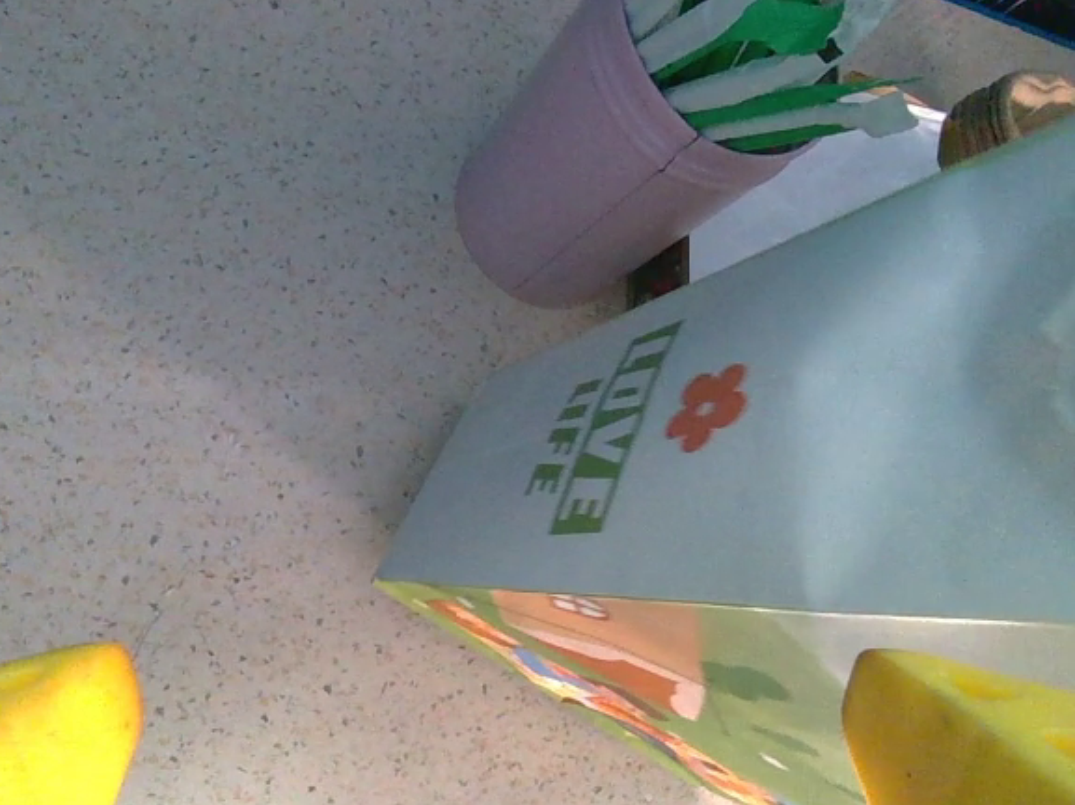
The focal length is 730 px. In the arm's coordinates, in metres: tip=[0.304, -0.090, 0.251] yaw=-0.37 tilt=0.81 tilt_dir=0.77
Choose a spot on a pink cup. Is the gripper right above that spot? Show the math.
Pink cup: pixel (587, 177)
Where the gripper would land: (264, 628)
Error right in the image ~ 0.098 m
Error up in the image ~ 0.175 m
Image right, in the arm's axes = (cos(yaw), sin(yaw)) = (cos(-0.37), sin(-0.37)) = (0.932, -0.362)
Image up, in the arm's axes = (-sin(yaw), cos(yaw)) = (0.362, 0.932)
Move = error right * image right + error up * image up = 0.098 * (0.932, -0.362) + 0.175 * (0.362, 0.932) = (0.155, 0.128) m
Target = tip + move = (0.304, -0.090) + (0.155, 0.128) = (0.459, 0.038) m
Distance to move = sqrt(0.155**2 + 0.128**2) = 0.201 m
Lined up (within 0.02 m)? 0.201 >= 0.02, so no
